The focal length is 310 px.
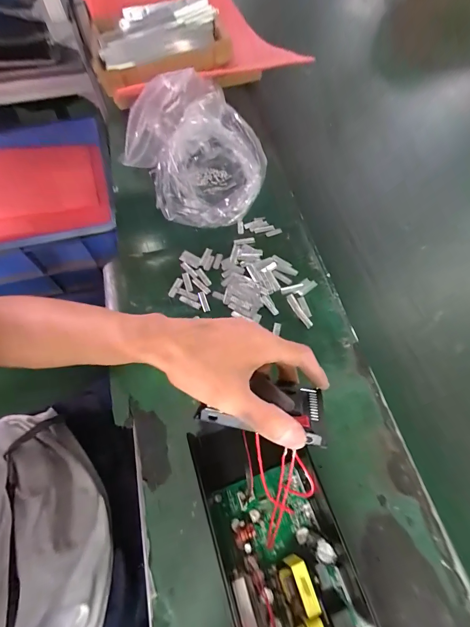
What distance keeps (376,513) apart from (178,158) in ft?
1.678

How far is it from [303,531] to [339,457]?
8.0 centimetres

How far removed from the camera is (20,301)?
31.6cm

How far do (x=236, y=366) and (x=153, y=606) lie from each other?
243 mm

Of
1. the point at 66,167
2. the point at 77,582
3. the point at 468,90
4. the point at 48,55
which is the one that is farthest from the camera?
the point at 468,90

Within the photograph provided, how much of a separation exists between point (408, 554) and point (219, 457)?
7.81 inches

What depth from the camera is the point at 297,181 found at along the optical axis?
0.665 m

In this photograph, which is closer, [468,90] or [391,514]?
[391,514]

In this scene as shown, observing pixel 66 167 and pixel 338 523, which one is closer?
pixel 338 523

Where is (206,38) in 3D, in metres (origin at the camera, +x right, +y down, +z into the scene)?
(-0.050, -0.486, 0.547)

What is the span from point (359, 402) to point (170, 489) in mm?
225

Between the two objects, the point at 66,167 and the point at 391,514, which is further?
the point at 66,167

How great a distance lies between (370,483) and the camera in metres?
0.317

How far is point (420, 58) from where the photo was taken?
91.7 centimetres

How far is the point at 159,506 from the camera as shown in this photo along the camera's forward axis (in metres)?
0.310

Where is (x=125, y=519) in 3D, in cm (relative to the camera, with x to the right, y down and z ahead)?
(-16.9, 32.0, 47.8)

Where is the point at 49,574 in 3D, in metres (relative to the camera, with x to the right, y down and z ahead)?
(-0.194, 0.274, 0.323)

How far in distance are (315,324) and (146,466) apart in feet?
0.833

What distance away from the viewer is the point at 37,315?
0.974 ft

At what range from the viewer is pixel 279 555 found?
28.2cm

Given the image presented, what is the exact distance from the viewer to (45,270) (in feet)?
2.269

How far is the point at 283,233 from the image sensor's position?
46.6 cm

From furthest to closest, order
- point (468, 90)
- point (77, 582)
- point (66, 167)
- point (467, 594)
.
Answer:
point (468, 90), point (66, 167), point (77, 582), point (467, 594)
